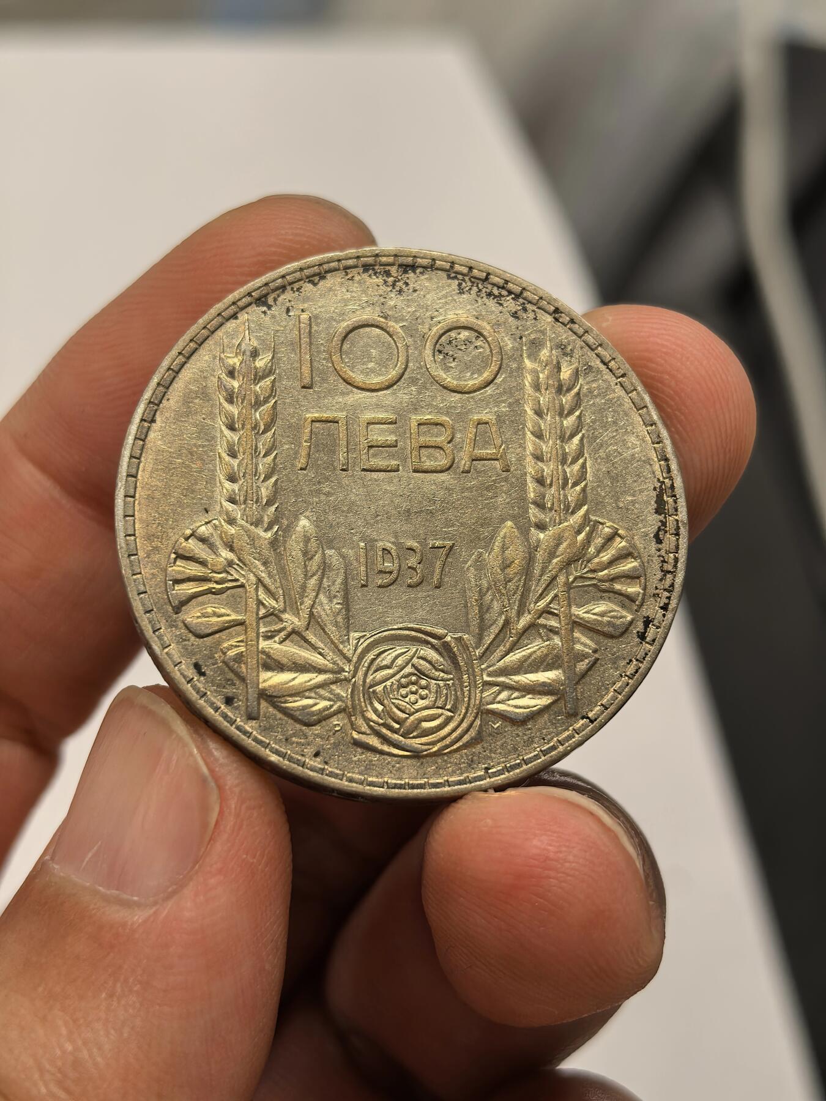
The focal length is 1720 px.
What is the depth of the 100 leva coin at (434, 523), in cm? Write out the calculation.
Edge pixels: (114, 523), (686, 523)
Actual span ≈ 3.4 cm
Apparent span = 686 - 114 = 572 px
Distance = focal length · actual span / apparent span = 1720 · 3.4 / 572 = 10.2 cm
